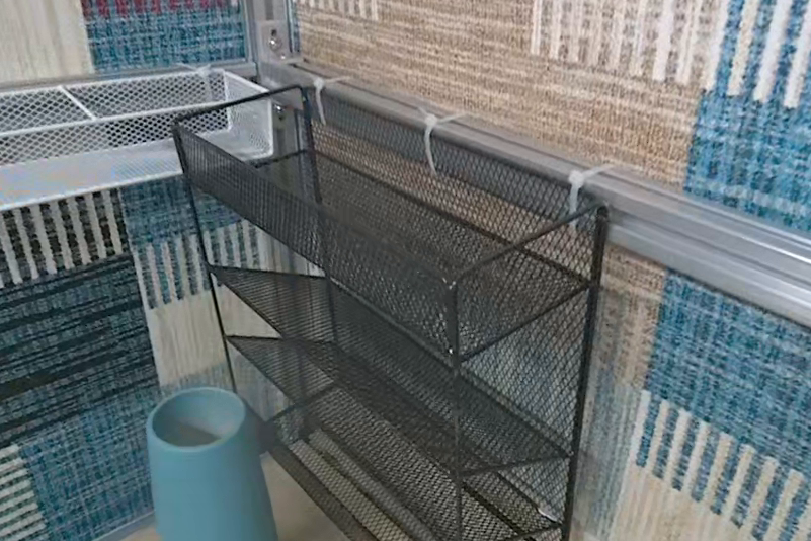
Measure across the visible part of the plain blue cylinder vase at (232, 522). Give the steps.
True size ≈ 8.1 cm
Edge pixels: (161, 538), (272, 514)
Size in the image = √((272 - 161)² + (538 - 514)²) = 114 px
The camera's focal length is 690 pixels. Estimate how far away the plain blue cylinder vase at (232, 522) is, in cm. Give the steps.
Depth = focal length × true size / size in the image = 690 × 8.1 / 114 = 49.0 cm
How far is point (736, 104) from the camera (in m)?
0.361
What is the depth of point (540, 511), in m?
0.550
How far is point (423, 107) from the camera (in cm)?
49.9
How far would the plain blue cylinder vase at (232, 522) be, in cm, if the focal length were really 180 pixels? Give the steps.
Depth = focal length × true size / size in the image = 180 × 8.1 / 114 = 12.8 cm
